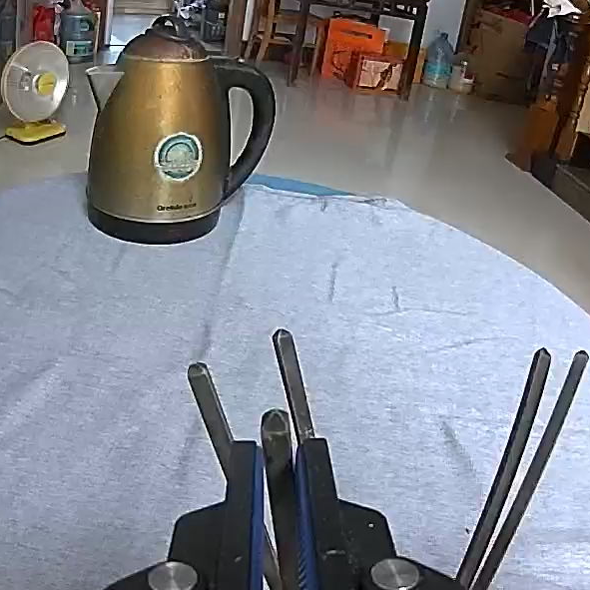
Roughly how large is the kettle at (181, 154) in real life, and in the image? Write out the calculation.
Real size ≈ 22.8 cm
Edge pixels: (181, 30), (181, 241)
Size in pixels = 241 − 30 = 211 px
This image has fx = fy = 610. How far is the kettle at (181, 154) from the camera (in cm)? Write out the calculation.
Depth = focal length × real size ÷ size in pixels = 610 × 22.8 ÷ 211 = 65.9 cm
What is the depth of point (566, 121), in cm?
292.0
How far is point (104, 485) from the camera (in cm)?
38.4
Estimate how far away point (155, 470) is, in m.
0.402
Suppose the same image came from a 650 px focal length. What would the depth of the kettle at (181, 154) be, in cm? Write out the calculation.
Depth = focal length × real size ÷ size in pixels = 650 × 22.8 ÷ 211 = 70.2 cm
